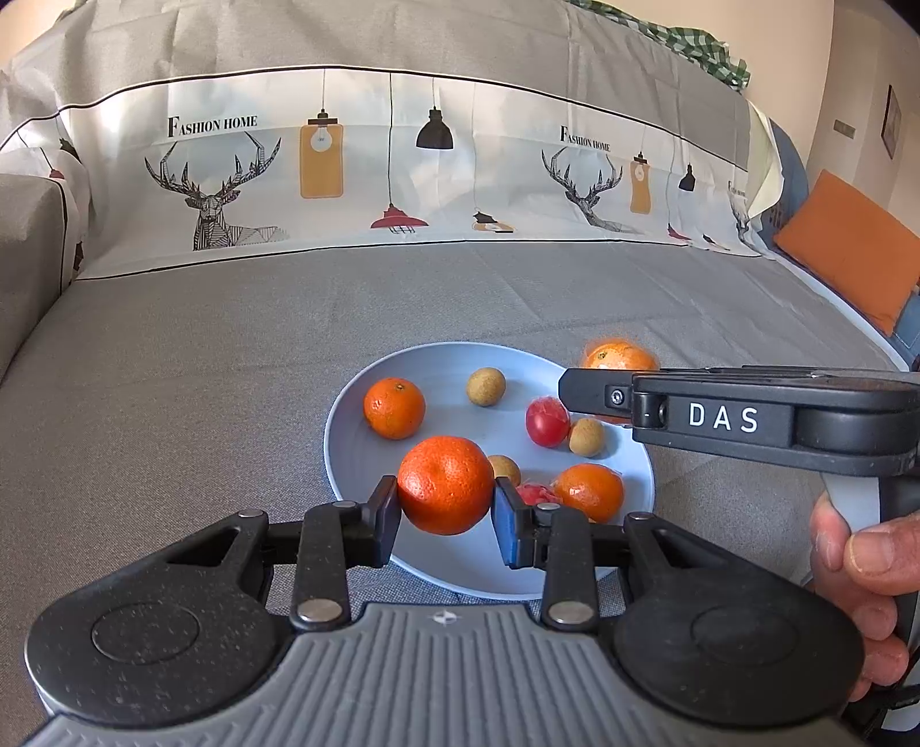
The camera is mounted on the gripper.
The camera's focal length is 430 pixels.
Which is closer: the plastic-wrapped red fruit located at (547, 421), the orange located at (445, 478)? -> orange
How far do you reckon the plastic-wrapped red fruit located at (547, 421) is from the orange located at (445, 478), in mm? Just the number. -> 158
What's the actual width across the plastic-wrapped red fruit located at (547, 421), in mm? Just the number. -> 29
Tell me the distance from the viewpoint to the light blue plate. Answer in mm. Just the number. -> 206
